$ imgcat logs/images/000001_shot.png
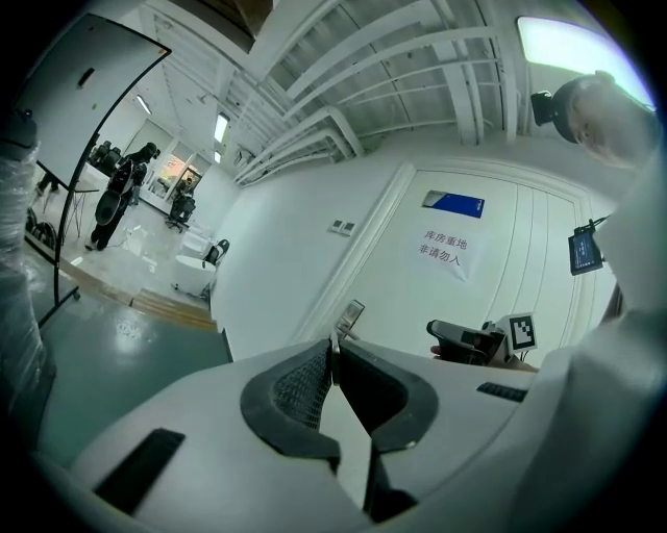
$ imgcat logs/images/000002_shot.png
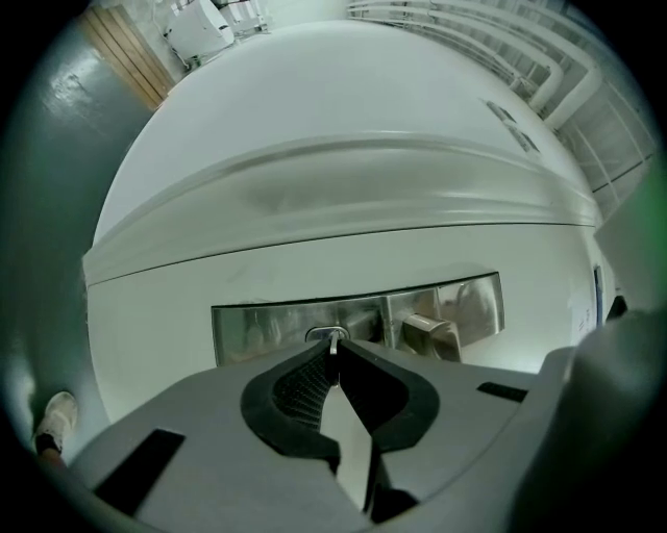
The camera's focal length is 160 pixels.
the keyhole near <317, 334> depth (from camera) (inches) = 5
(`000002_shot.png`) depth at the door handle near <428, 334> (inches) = 3
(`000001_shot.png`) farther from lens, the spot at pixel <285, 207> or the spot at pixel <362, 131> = spot at pixel <285, 207>
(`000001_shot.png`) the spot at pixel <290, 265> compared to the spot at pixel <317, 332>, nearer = spot at pixel <317, 332>
